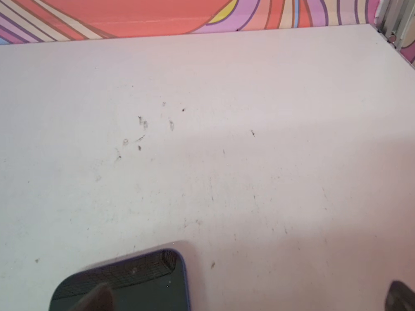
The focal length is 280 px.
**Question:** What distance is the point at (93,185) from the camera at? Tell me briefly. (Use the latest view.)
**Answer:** Around 22.7 centimeters.

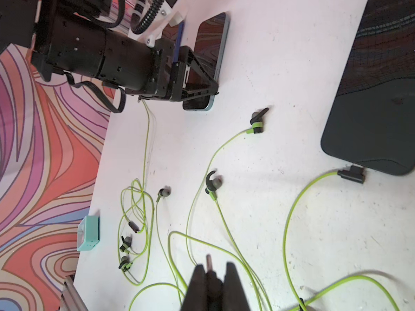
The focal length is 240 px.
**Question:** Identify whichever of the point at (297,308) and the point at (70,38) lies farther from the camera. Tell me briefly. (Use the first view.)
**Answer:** The farther one is the point at (70,38).

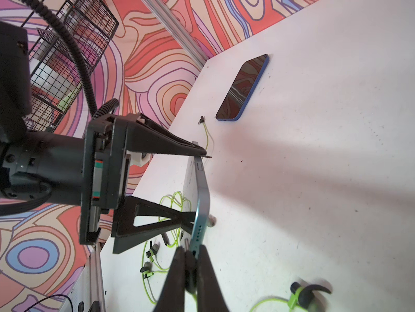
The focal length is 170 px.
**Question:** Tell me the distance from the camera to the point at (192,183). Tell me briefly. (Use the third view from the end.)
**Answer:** The point at (192,183) sits about 21.9 centimeters away.

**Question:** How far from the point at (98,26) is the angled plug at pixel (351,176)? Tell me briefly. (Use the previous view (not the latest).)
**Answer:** Around 29.6 centimeters.

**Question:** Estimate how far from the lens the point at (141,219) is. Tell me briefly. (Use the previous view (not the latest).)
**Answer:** The point at (141,219) sits about 44.9 centimeters away.

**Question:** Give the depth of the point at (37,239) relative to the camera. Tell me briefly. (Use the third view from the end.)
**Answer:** It's roughly 20.4 centimeters from the lens.

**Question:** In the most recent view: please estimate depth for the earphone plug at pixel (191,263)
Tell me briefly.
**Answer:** 8.2 centimeters, roughly.

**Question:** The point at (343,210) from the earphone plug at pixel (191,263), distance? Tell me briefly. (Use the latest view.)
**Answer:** I'd say 16.4 centimeters.

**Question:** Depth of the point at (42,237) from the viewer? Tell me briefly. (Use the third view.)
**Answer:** It's about 46.6 centimeters away.

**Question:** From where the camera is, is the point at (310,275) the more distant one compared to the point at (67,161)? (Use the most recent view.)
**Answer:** Yes

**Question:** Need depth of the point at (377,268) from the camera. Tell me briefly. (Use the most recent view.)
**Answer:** Depth: 14.4 centimeters.

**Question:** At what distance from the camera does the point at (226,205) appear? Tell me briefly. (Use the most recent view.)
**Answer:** 26.9 centimeters from the camera.

